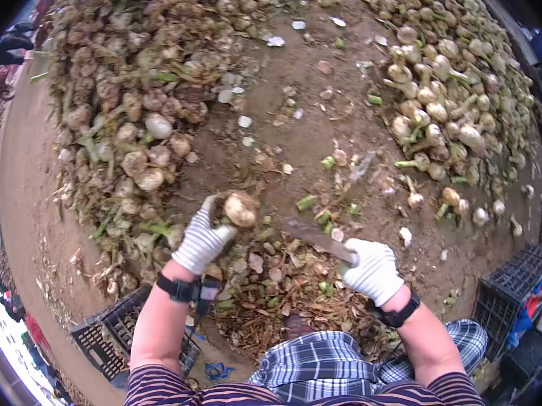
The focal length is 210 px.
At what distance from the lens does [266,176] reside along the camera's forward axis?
0.452 metres

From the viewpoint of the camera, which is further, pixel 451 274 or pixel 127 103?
pixel 451 274

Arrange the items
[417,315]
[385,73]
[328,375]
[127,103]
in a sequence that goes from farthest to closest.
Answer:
[385,73] > [127,103] > [417,315] > [328,375]

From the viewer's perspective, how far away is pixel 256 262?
0.469 meters

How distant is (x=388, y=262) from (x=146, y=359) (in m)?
0.397

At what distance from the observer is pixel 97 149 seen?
321 millimetres

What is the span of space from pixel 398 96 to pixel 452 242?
0.435 meters

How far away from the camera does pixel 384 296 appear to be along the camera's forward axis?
9.94 inches

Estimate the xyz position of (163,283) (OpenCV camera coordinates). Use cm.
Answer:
(-16.5, 12.2, 27.4)

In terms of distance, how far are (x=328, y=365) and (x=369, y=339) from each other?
0.381 metres

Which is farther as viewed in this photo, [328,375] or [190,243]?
[190,243]

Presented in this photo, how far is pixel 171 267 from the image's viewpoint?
284 millimetres

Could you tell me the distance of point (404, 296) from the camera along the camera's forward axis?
245mm

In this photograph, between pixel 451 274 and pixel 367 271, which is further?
pixel 451 274

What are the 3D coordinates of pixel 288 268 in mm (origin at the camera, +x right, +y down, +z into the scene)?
(40, 148, 458)

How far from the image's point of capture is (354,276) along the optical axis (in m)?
0.278

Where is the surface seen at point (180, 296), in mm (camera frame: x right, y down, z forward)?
(-136, 140, 272)

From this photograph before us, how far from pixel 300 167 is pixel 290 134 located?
0.256 feet

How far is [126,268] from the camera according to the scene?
0.562m

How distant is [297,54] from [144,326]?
0.646 metres

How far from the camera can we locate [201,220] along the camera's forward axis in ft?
1.035

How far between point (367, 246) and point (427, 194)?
0.303 metres

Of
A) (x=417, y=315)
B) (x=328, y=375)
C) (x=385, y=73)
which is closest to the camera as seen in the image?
(x=328, y=375)
